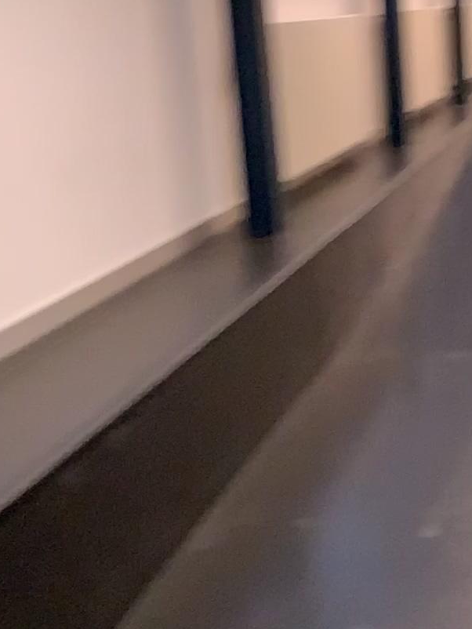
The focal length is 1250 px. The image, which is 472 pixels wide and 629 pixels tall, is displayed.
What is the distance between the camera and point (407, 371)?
4.65 m

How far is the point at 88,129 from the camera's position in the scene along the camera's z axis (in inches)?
171

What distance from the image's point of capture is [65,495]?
9.51ft

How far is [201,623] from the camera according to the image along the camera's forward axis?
9.59 ft

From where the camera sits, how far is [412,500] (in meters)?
3.53

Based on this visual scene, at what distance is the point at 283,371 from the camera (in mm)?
4743

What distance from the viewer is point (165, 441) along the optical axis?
356cm

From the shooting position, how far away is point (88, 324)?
3.89m

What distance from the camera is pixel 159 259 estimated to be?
4827 millimetres
